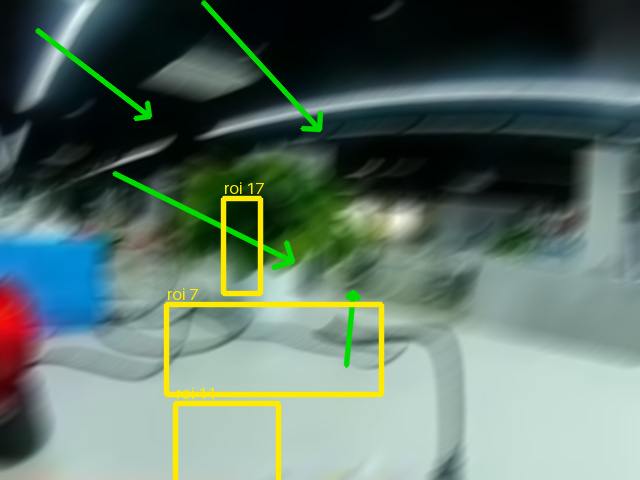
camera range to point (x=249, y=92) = 14.6 ft
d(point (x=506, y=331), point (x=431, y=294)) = 10.4 ft
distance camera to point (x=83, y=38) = 10.1 ft
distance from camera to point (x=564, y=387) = 1.4 ft
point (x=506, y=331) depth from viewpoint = 2.6 ft
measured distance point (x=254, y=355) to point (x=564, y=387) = 1.4 ft
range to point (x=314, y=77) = 13.2 ft
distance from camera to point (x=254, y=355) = 1.7 ft
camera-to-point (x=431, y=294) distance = 12.7 ft
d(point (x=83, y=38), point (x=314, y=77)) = 8.3 ft
